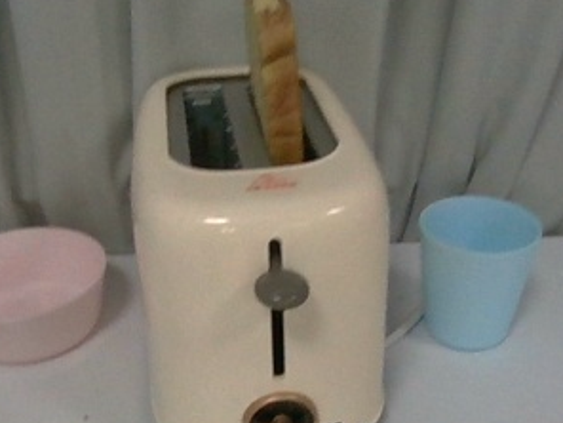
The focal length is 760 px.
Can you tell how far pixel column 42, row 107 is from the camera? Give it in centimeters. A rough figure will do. 53 centimeters.
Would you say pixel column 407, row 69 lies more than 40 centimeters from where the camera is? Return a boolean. True
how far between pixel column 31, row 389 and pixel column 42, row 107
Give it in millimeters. 193 millimeters.
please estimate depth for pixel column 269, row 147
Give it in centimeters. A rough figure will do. 41 centimeters.
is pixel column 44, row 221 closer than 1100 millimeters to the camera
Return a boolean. True
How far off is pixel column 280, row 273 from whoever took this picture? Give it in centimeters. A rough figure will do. 34 centimeters.
